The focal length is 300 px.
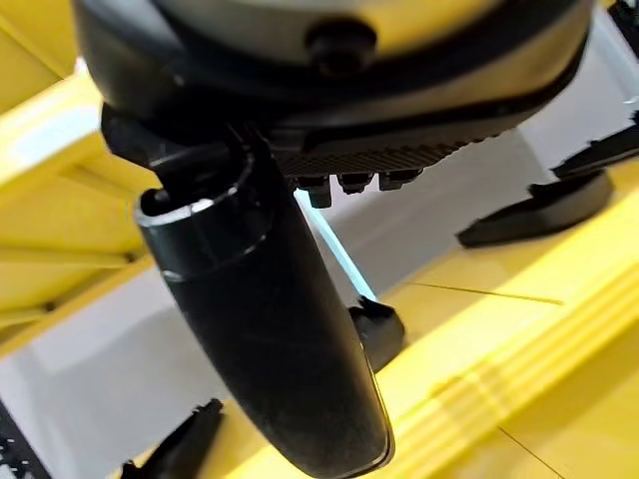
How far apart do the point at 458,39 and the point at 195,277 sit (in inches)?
2.17

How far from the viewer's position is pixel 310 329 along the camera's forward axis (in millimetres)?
61

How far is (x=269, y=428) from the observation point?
0.068 meters

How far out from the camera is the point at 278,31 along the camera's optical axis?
41mm

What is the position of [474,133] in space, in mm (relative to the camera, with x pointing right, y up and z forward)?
(31, 23, 60)

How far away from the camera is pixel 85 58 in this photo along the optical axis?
0.162 ft

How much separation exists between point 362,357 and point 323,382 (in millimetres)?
13

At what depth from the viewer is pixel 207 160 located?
0.172 feet

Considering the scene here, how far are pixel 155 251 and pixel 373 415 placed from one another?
0.064 metres

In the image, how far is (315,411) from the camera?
6.7 centimetres

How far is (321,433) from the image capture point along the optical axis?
7.1 cm

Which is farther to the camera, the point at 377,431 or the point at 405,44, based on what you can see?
the point at 377,431

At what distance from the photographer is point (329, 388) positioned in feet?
0.217

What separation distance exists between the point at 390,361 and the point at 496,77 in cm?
33.5

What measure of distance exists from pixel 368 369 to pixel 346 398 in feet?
0.033

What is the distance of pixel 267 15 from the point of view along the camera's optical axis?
0.044m

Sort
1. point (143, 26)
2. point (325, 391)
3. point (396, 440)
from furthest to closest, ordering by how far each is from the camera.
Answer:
point (396, 440), point (325, 391), point (143, 26)

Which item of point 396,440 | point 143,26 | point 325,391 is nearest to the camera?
point 143,26

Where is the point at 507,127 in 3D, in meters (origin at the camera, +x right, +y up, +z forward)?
(0.038, 0.025, 0.061)

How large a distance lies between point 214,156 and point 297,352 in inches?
1.59

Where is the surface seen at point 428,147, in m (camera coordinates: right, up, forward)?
(0.024, 0.022, 0.065)

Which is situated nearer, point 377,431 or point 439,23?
point 439,23
